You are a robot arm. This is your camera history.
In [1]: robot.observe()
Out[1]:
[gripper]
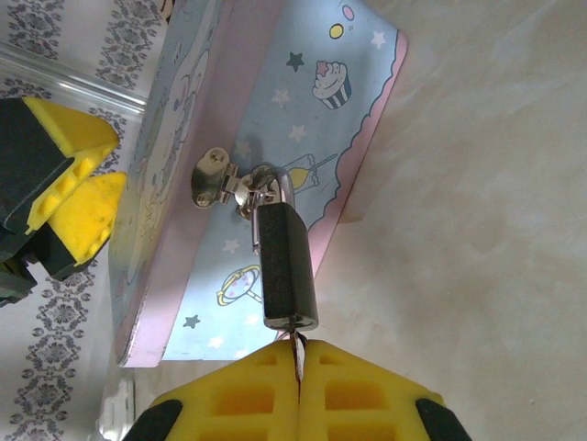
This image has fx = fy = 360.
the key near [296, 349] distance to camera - 84 mm.
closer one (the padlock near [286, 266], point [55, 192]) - The padlock near [286, 266].
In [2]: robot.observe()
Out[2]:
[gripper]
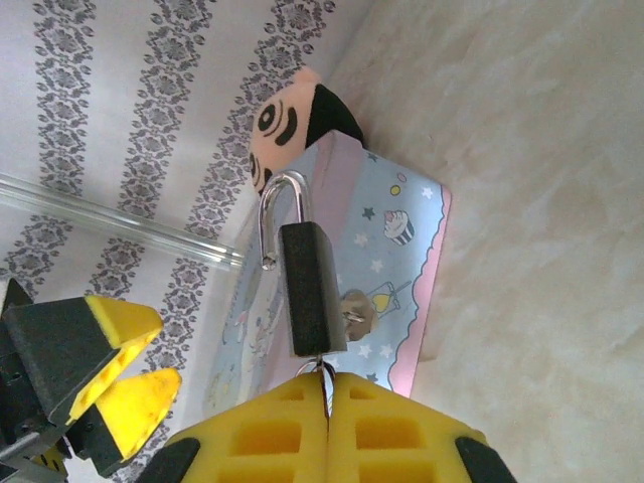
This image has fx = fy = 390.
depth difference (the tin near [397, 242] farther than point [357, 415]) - 129 mm.
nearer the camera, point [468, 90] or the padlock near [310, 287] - The padlock near [310, 287].
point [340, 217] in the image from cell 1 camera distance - 165 mm.
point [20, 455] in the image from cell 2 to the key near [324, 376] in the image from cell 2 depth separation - 79 mm.
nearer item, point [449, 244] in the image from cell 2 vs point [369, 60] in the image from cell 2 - Point [449, 244] in the image from cell 2.
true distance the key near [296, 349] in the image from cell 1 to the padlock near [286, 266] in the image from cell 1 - 20 mm.
